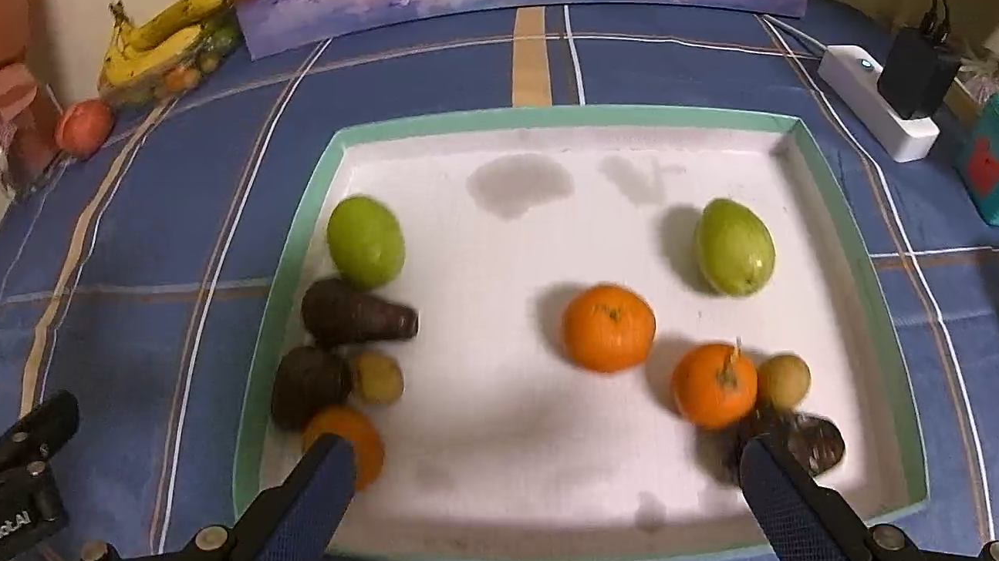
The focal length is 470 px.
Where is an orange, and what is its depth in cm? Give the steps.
Pixel: (609, 322)
Edges: (561, 328), (655, 328)
Span in pixels = 655 - 561 = 94 px
True span ~ 3.8 cm
Depth = focal length * true span / span in pixels = 470 * 3.8 / 94 = 19.0 cm
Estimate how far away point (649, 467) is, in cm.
18.7
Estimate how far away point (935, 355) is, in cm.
20.1
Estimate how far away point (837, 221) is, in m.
0.22
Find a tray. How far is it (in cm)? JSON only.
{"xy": [515, 458], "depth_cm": 19.2}
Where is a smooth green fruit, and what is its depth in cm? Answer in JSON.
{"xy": [734, 246], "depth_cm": 19.9}
